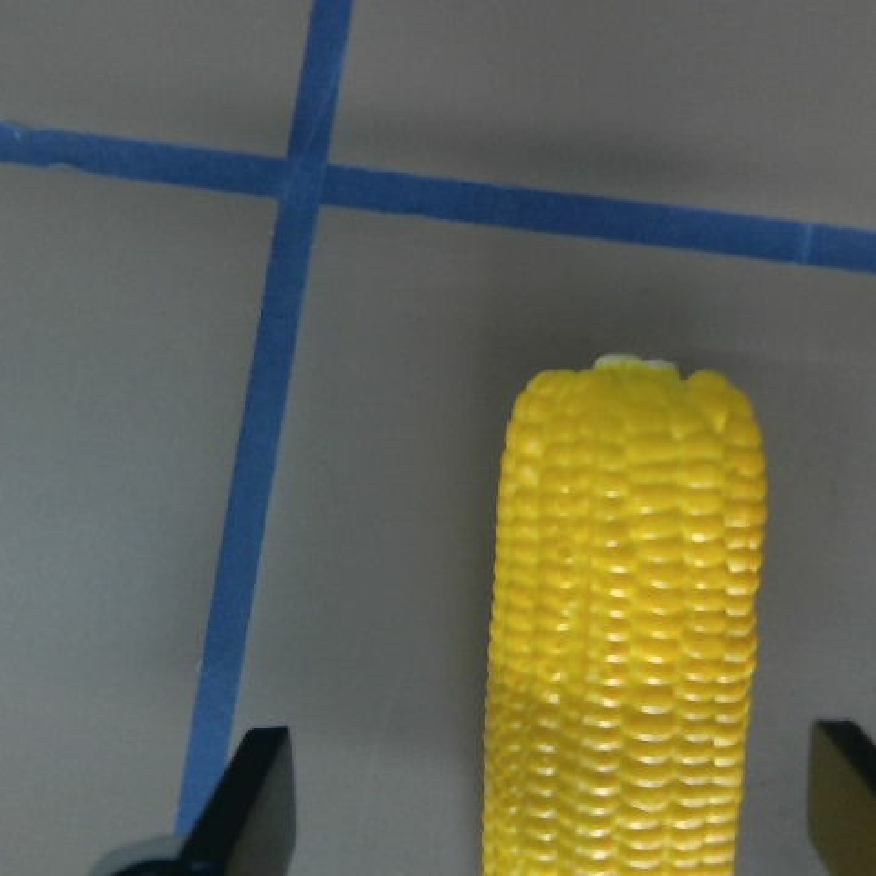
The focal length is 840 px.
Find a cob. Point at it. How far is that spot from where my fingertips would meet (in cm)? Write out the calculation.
Where the fingertips would meet: pixel (543, 744), depth: about 16.0 cm
Cob: pixel (628, 623), depth: about 14.3 cm
Ahead = object depth - fingertip depth = 14.3 - 16.0 = -1.7 cm
Right of the fingertips: about 1.3 cm
Down from the fingertips: about -2.7 cm
Distance = sqrt(ahead^2 + right^2 + down^2) = sqrt((-1.7)^2 + 1.3^2 + (-2.7)^2) = 3.4 cm
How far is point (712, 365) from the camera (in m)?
0.190
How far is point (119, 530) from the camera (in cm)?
20.0
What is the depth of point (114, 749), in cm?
19.8
